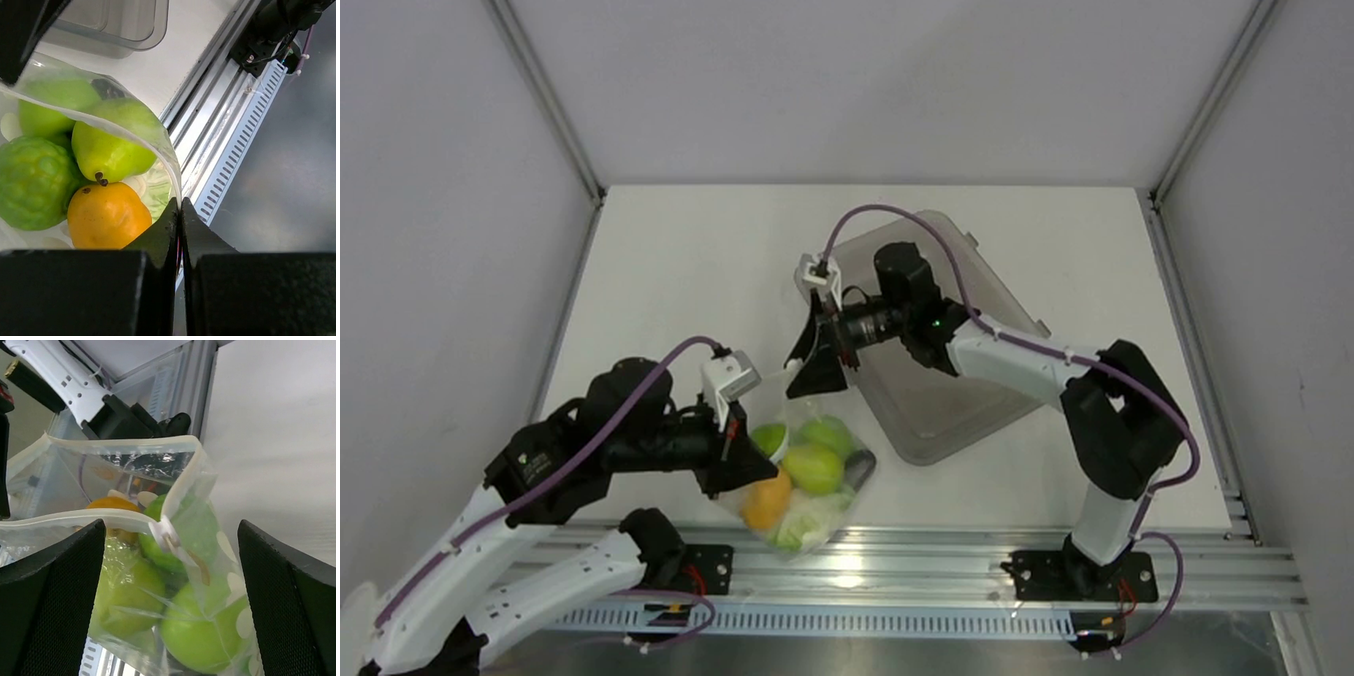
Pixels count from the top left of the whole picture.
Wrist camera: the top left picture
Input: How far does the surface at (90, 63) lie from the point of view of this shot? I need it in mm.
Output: roughly 378 mm
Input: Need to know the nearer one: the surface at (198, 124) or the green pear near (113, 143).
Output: the green pear near (113, 143)
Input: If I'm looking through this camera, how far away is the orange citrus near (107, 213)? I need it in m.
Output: roughly 0.190 m
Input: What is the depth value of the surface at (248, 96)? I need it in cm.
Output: roughly 47.6 cm
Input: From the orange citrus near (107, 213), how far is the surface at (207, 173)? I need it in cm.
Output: roughly 26.1 cm
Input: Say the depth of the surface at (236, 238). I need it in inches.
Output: roughly 17.1 in
